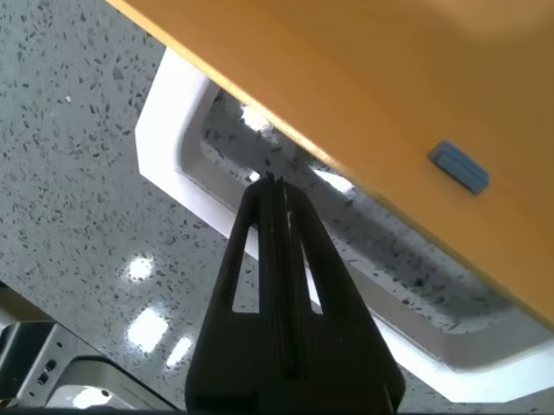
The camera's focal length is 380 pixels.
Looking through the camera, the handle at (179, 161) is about 5.1in away.
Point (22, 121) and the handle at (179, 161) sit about 3.7in from each other.
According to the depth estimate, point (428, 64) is 4.6in from the camera.
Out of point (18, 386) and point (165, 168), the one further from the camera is point (18, 386).
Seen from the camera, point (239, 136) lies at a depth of 5.6in.
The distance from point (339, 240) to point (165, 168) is 2.9in.
